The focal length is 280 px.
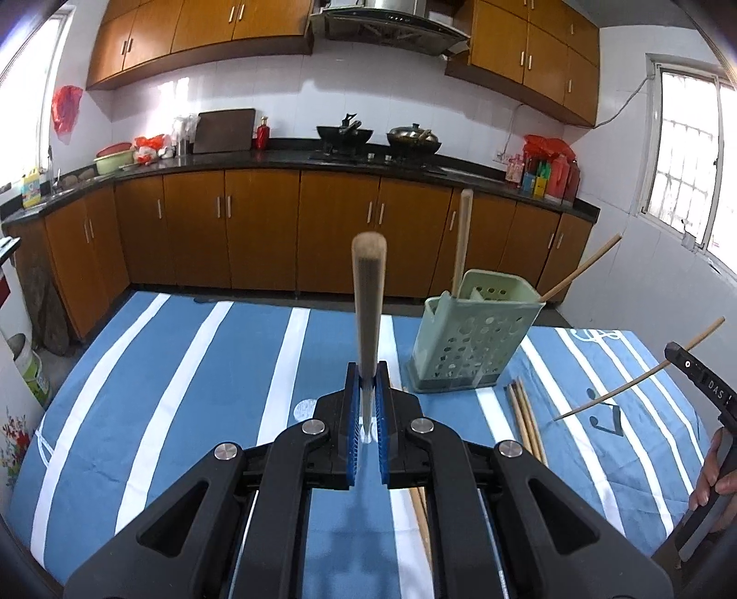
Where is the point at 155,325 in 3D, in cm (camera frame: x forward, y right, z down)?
(35.1, -32.8, 4.0)

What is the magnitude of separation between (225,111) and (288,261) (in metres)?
1.113

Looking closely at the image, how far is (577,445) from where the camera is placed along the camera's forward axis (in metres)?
0.265

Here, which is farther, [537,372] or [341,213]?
[341,213]

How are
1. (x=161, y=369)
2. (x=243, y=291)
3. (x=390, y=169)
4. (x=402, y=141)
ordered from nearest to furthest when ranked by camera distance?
1. (x=161, y=369)
2. (x=390, y=169)
3. (x=402, y=141)
4. (x=243, y=291)

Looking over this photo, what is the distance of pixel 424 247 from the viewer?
1.486 metres

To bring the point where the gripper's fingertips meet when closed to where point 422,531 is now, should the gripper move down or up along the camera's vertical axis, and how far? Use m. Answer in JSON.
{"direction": "down", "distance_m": 0.170}

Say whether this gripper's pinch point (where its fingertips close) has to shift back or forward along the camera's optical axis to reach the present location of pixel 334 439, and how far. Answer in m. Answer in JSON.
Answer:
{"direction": "back", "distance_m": 0.054}

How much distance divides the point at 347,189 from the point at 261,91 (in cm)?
99.6

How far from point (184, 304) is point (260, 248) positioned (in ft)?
3.406

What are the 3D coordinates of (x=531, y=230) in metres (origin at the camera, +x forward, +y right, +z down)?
(1.480, 0.988, -0.414)

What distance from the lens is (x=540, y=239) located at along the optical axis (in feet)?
4.978

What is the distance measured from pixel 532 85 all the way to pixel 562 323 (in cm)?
165.4

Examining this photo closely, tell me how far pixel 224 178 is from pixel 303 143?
65.5 centimetres

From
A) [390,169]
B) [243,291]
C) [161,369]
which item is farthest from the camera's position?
[243,291]

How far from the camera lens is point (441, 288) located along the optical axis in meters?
1.642

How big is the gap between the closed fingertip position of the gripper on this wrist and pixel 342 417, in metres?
0.046

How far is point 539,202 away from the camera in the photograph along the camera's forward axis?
1.393m

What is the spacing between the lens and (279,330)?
39.7 cm

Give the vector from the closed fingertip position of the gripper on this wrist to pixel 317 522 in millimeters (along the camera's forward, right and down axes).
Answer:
(56, -43, 158)

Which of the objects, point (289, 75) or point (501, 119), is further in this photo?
point (501, 119)

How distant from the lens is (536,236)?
1503 millimetres

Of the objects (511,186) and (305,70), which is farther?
(511,186)

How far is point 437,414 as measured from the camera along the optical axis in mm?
309

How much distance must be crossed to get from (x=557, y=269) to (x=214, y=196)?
84.08 inches

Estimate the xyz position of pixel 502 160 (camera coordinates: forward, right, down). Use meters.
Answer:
(1.757, 0.997, -1.025)

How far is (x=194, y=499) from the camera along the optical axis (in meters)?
0.047
